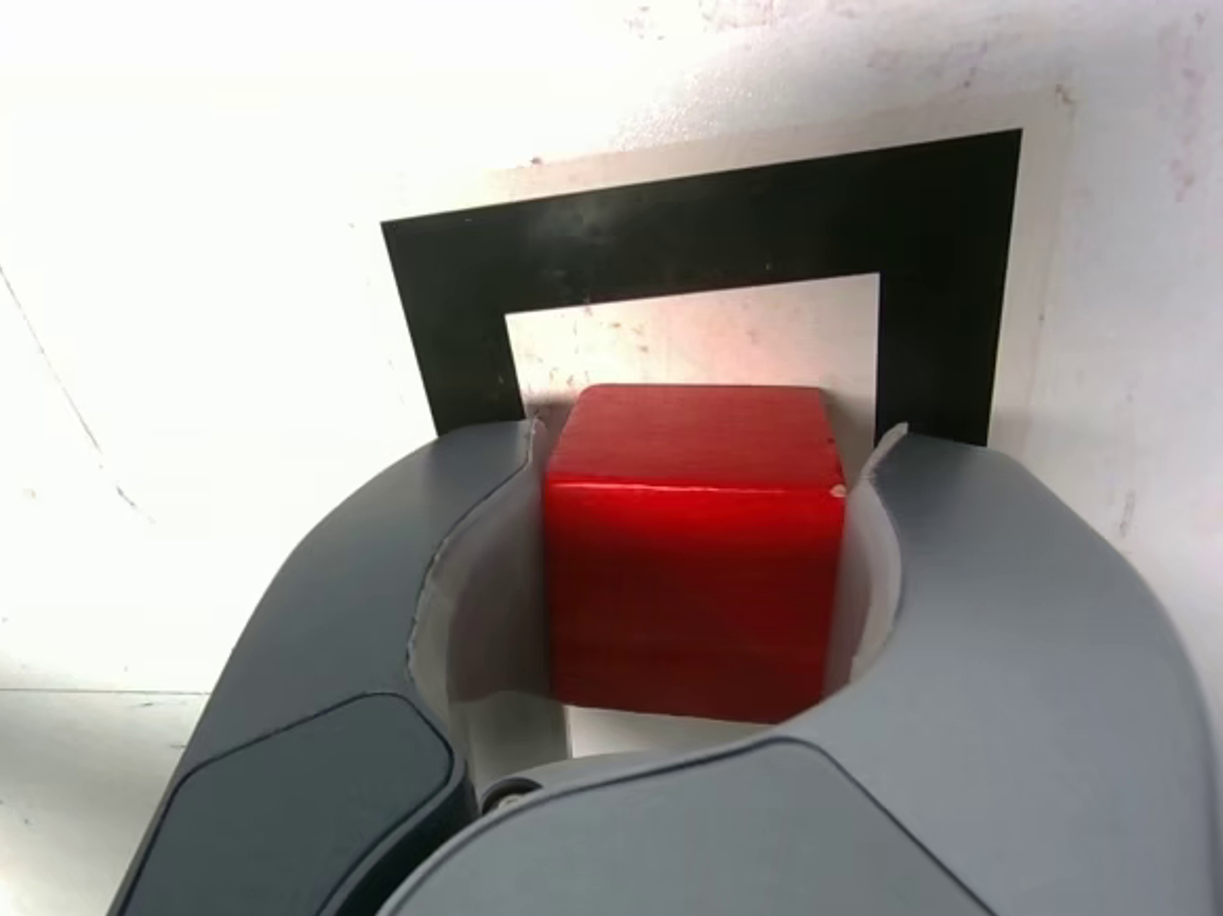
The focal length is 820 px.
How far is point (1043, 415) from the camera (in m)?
0.135
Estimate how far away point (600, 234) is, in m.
0.132
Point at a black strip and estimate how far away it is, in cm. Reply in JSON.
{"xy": [916, 215], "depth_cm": 12.2}
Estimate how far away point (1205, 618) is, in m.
0.149
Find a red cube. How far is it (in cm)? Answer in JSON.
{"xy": [691, 495], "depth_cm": 10.8}
